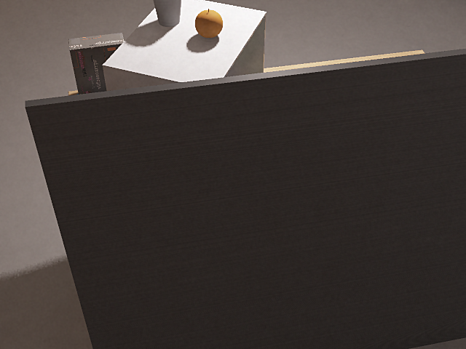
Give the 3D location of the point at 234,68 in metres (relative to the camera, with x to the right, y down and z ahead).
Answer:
(0.004, -0.342, 2.024)

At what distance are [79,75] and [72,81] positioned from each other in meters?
1.461

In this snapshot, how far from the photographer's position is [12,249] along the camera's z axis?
2523mm

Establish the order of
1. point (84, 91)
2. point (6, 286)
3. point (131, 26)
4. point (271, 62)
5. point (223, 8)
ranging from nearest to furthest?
point (223, 8), point (84, 91), point (6, 286), point (271, 62), point (131, 26)

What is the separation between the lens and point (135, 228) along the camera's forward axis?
1492 millimetres

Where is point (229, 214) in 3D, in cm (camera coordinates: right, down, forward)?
(-0.8, 9.8, 152.8)

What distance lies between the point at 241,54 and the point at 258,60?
0.059 metres

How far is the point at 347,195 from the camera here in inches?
61.84

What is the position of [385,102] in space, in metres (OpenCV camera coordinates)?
(0.337, -0.158, 1.385)

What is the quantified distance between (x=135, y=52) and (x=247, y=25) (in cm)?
33.9

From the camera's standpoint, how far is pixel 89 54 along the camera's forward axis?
6.308ft

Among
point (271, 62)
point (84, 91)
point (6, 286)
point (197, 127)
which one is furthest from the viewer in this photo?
point (271, 62)

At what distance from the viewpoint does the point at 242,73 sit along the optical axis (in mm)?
2025

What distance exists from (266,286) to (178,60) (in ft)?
2.196

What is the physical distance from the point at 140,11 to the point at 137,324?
2606 mm

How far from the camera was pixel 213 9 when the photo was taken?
186.7 cm

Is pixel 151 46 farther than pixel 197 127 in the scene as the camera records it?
Yes

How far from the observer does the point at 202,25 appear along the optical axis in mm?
1701

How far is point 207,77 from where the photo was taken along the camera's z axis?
5.286ft

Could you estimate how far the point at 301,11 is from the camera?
391.3 cm

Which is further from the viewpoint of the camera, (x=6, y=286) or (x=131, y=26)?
(x=131, y=26)

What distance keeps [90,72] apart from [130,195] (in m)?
0.696

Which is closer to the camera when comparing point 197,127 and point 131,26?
point 197,127
